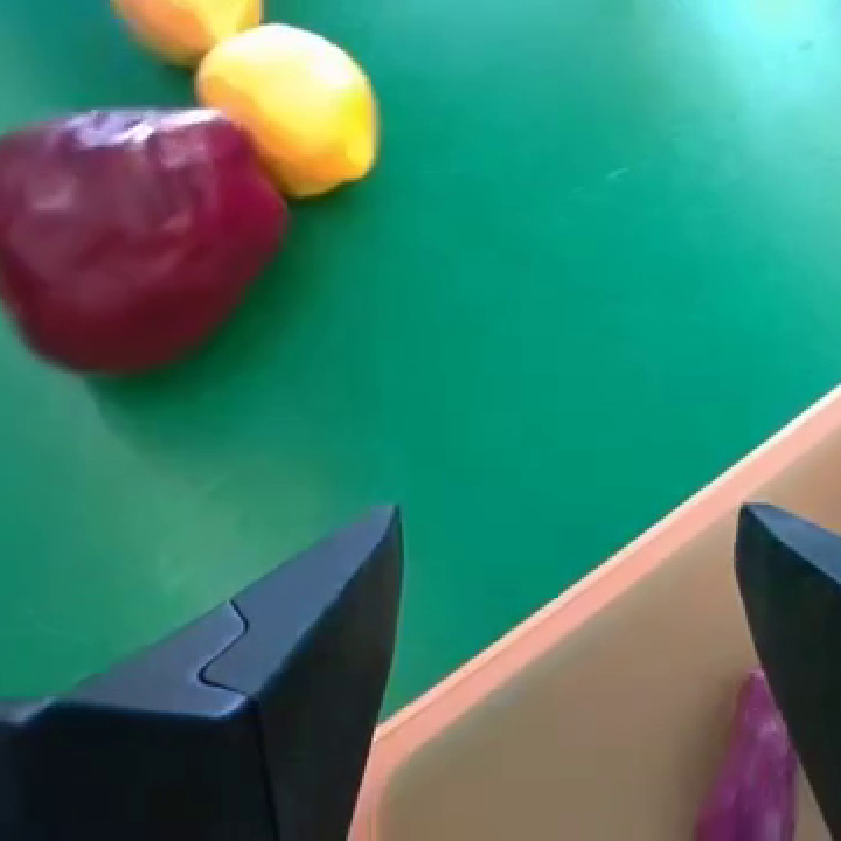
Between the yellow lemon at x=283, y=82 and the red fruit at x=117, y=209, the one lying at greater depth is the yellow lemon.
